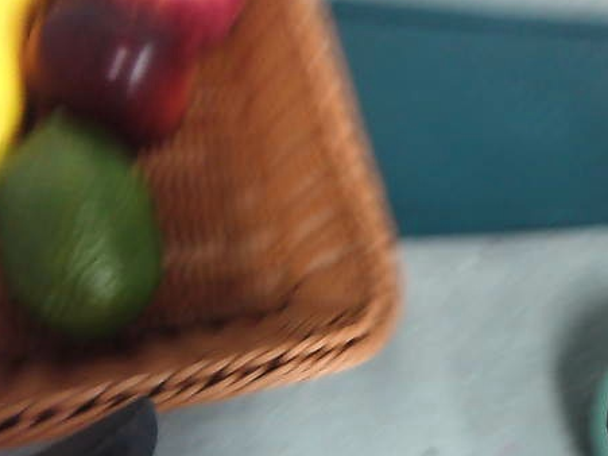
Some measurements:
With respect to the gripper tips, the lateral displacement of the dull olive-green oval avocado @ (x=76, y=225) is 0.11 m to the left.
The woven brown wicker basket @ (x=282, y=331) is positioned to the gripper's left.
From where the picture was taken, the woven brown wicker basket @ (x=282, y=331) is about 0.26 m away.
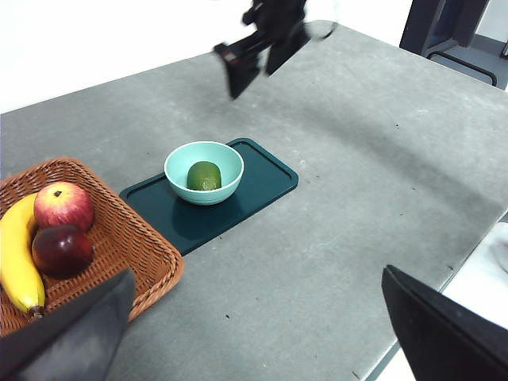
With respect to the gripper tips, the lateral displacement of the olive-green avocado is 0.09 m to the left.
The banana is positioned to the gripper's left.
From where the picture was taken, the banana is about 0.43 m away.
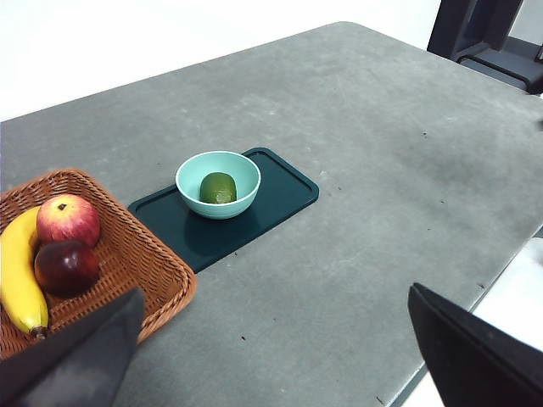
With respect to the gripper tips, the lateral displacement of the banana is 0.29 m to the left.
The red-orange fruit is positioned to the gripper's left.
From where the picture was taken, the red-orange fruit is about 0.46 m away.
